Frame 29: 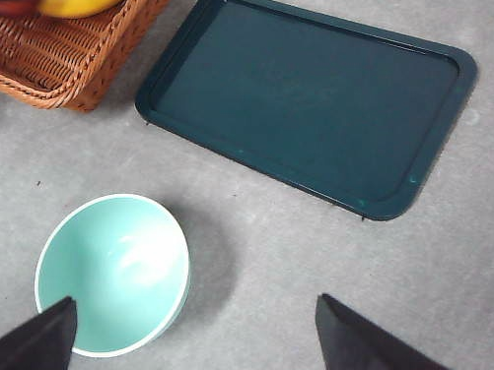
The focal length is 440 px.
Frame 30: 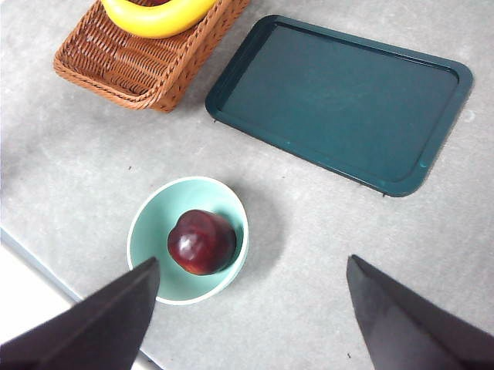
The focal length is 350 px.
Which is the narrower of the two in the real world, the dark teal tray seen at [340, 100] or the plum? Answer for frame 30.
the plum
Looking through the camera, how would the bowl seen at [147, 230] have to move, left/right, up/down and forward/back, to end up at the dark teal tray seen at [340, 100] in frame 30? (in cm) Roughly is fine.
20 cm right; 14 cm up; 5 cm forward
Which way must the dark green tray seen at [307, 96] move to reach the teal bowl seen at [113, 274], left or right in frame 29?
left
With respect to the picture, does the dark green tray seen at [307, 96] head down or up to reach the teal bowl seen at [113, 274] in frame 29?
down
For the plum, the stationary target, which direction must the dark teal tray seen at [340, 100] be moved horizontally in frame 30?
left
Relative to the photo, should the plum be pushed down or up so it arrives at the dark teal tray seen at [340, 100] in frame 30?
up
